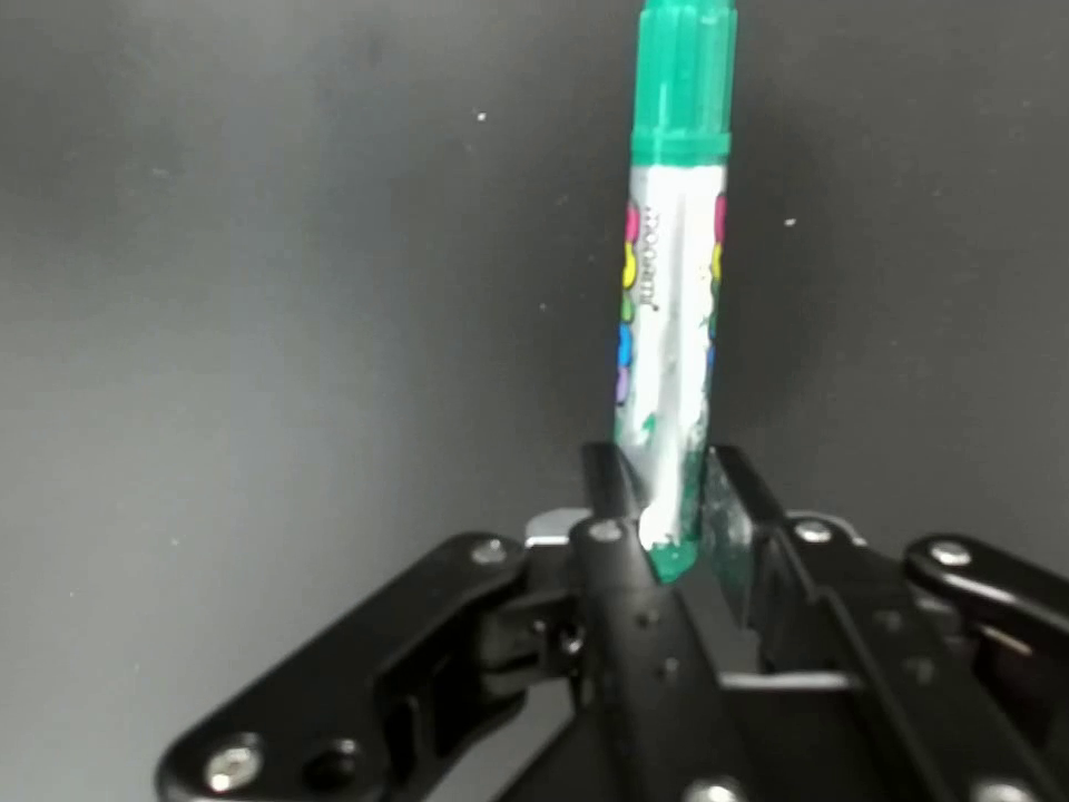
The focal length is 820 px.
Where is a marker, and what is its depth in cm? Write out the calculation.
Pixel: (677, 257)
Opposite edges: (621, 285), (719, 292)
Size in pixels = √((719 - 621)² + (292 - 285)²) = 98 px
Real size ≈ 1.8 cm
Distance = focal length × real size / size in pixels = 820 × 1.8 / 98 = 15.1 cm
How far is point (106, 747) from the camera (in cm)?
21.7
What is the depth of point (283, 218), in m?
0.172
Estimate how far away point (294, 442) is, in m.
0.189
